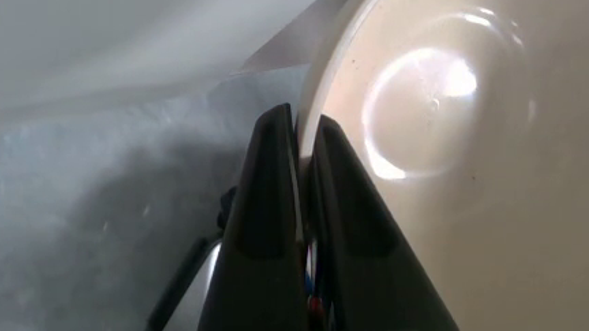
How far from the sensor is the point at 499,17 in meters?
0.17

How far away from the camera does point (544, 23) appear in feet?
0.56

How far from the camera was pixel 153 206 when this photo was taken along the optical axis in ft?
2.34

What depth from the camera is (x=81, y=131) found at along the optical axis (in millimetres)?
646

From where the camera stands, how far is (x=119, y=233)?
69.0 cm

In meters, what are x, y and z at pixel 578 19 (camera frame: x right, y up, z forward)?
(0.104, 0.054, 0.167)

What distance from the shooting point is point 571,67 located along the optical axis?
0.580ft

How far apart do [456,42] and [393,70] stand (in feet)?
0.09

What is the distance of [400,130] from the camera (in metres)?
0.18

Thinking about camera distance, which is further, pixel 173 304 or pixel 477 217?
pixel 173 304

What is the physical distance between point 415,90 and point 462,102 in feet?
0.08

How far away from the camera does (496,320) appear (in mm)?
171

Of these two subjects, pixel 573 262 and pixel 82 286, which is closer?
pixel 573 262

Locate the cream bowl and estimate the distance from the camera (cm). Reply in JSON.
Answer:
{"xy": [484, 128], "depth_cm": 18.7}

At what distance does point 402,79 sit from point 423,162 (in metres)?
0.04

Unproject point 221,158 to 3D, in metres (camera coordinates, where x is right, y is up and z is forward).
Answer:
(-0.126, 0.012, 0.759)

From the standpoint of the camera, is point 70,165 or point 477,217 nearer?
point 477,217

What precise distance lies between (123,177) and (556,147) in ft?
2.05
